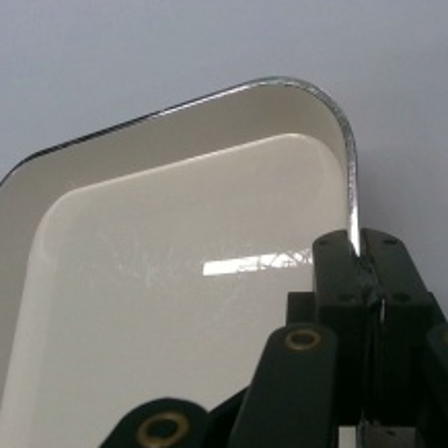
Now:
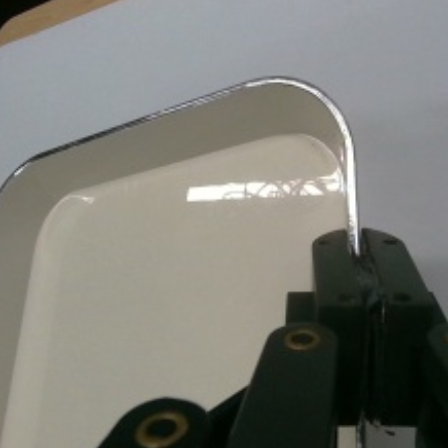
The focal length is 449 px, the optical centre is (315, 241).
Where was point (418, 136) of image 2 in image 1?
[164, 98]
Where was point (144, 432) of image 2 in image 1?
on the gripper
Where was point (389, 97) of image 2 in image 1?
[141, 60]
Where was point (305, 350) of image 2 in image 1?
on the gripper
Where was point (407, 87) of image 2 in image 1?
[158, 47]
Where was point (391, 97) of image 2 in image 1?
[143, 59]
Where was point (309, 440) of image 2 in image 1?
on the gripper
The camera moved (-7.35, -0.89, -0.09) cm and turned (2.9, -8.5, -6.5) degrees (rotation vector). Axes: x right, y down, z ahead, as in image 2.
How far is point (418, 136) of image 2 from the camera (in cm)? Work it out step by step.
Same point in image 1: (164, 98)
Lens distortion: small
With the camera's turn undone = (164, 98) rotated by (-2.9, 8.5, 6.5) degrees = (251, 115)
Parallax in x = 251 - 418 = -167 px
Pixels from centre = 251 - 315 = -64 px
Depth = (focal length * move right - pixels from centre * move ahead) / parallax = (449 * (-7.35) - (-64) * (-0.09)) / (-167) = (-3300.15 - 5.76) / (-167) = -3305.91 / (-167) = 19.8 cm
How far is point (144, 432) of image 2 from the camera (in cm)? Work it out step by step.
Same point in image 1: it moves with the camera, so can't triangulate
Depth by eye: about 5.5 cm
